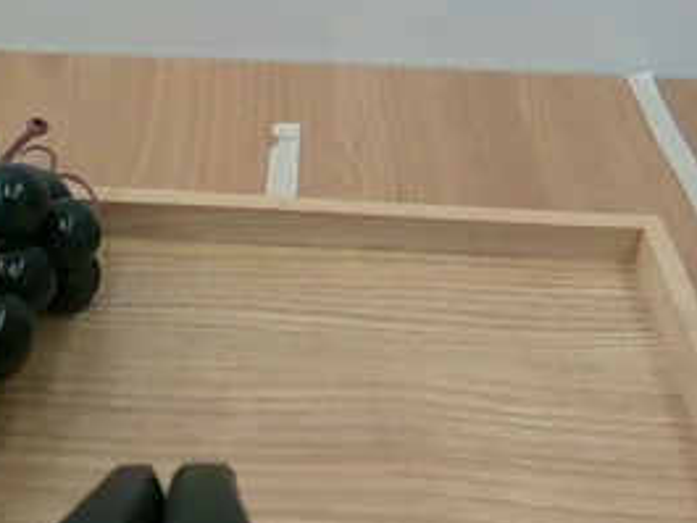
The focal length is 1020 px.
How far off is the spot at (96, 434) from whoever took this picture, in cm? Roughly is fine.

27 cm

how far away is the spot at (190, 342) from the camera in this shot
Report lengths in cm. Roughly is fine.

31 cm

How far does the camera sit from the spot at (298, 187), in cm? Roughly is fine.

39 cm

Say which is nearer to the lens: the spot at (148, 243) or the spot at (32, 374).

the spot at (32, 374)

